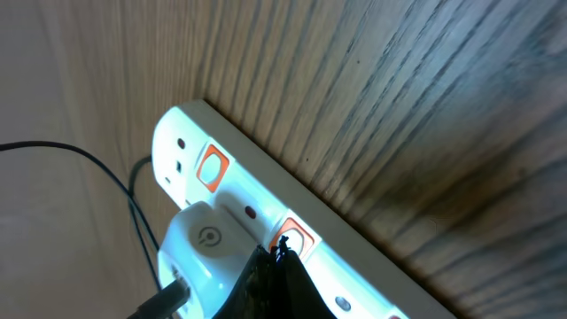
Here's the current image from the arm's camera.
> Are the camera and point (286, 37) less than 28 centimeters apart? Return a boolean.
True
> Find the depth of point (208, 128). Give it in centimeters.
14.8 centimeters.
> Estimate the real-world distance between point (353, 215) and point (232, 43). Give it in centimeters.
9.8 centimeters.
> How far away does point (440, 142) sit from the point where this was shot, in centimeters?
9.3 centimeters.
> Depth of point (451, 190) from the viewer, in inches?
3.8 inches.
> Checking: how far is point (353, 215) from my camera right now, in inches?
5.0 inches.
